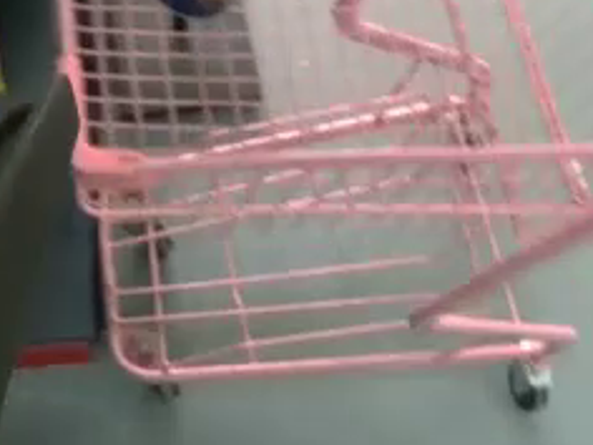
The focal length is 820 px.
From the look of it, the surface at x=544, y=290 is 49.7 inches from the camera.
The surface at x=400, y=365 sits 42.6 inches from the camera.
The distance from the surface at x=398, y=350 to the surface at x=483, y=363 is 5.2 inches.
In this image, the depth of the surface at x=398, y=350 is roughly 46.7 inches.
Measured from the camera, the surface at x=556, y=358 is 48.5 inches away.
Relative to the camera, the surface at x=418, y=370 sits at a depth of 47.0 inches.
